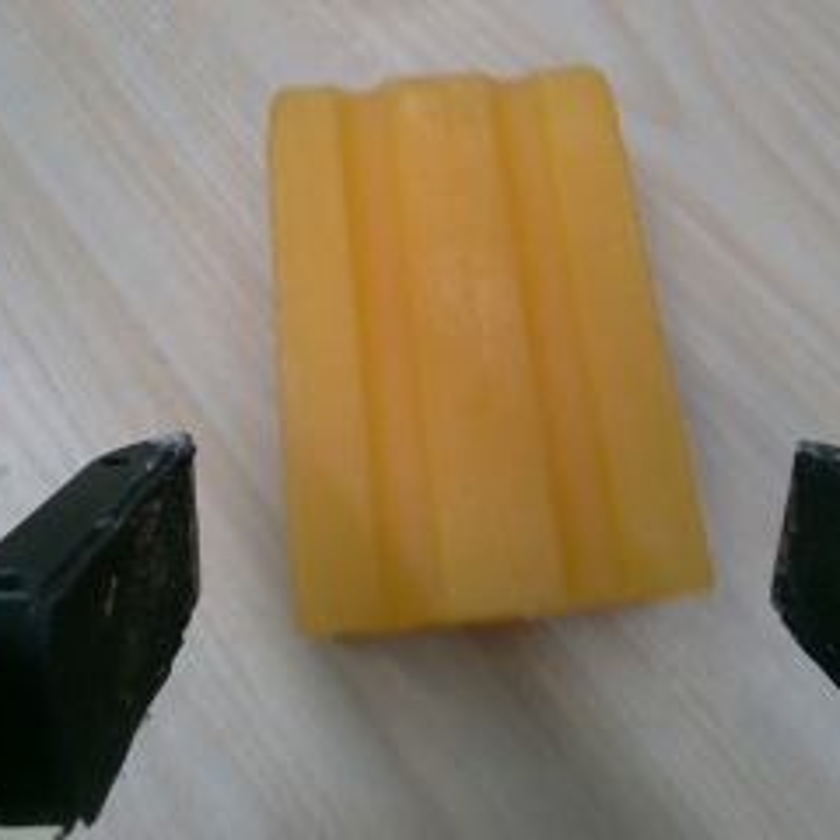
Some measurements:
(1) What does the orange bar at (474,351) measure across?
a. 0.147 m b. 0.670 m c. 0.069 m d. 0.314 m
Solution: c
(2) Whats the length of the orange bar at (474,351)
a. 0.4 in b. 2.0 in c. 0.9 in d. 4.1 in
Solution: d
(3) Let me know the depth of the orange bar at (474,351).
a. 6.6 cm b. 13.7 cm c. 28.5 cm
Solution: b
